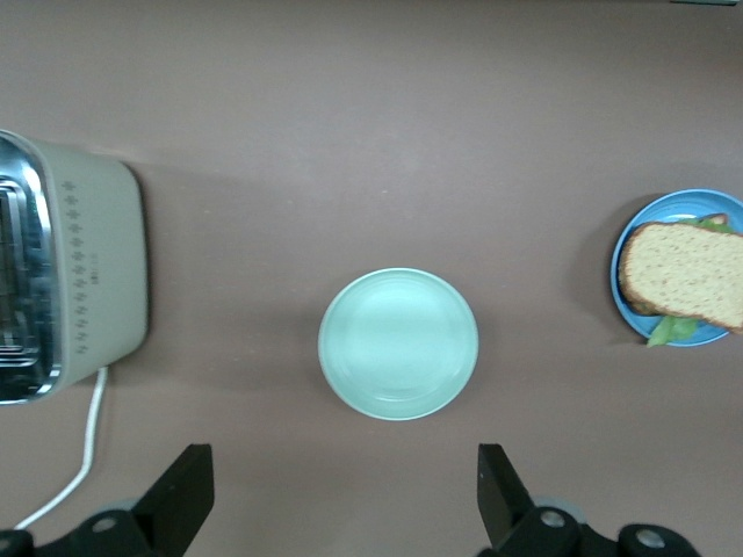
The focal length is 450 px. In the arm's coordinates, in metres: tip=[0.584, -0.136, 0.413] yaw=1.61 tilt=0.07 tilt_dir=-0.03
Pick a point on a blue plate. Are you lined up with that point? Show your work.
Blue plate: pixel (398, 330)
Spot straight below the gripper: (368, 281)
Offset right in the image ≈ 0.037 m
Offset up in the image ≈ -0.066 m
Image right, in the arm's axes = (cos(yaw), sin(yaw)) = (cos(1.61), sin(1.61)) = (-0.039, 0.999)
Image up, in the arm's axes = (-sin(yaw), cos(yaw)) = (-0.999, -0.039)
Move = offset right × image right + offset up × image up = 0.037 × (-0.039, 0.999) + (-0.066) × (-0.999, -0.039) = (0.064, 0.040) m
Target = tip + move = (0.584, -0.136) + (0.064, 0.040) = (0.648, -0.096) m
Distance to move = √(0.064² + 0.040²) = 0.075 m
Lined up (within 0.02 m)? 0.075 ≥ 0.02, so no
